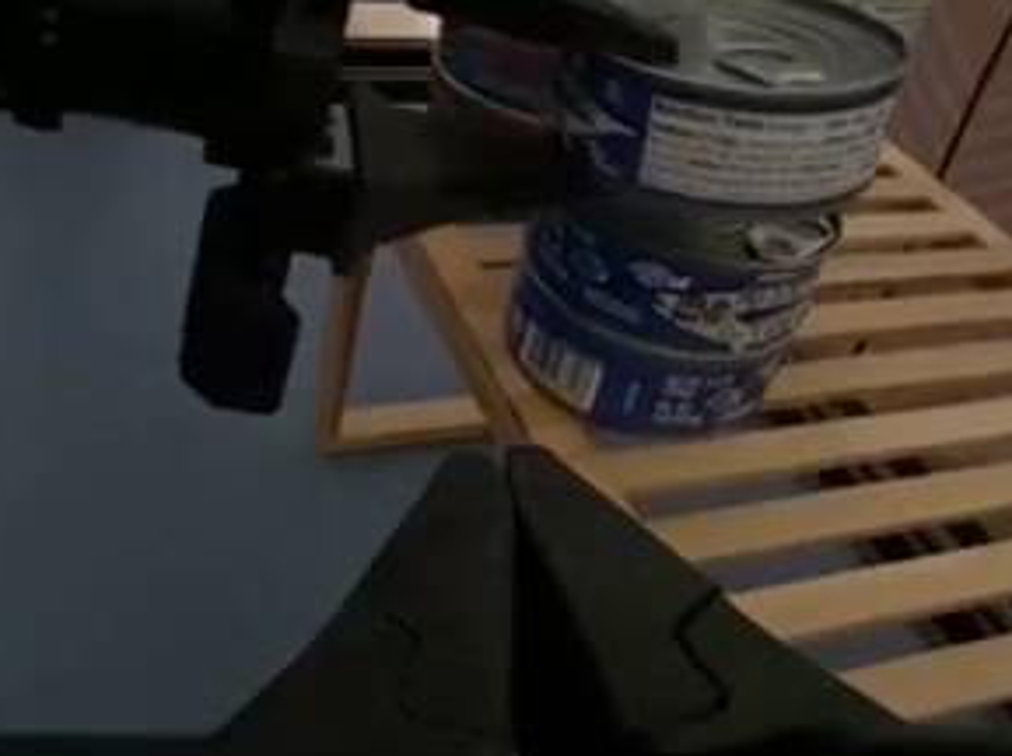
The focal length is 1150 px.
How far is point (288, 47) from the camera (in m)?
0.238
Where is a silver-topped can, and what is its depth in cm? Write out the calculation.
Location: (740, 131)
Endpoints: (570, 68), (884, 125)
Span in pixels = √((884 − 570)² + (125 − 68)²) = 319 px
Physical span ≈ 8.1 cm
Distance from the camera = focal length × physical span / span in pixels = 1150 × 8.1 / 319 = 29.2 cm
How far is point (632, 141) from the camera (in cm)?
28.8
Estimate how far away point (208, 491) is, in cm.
51.5
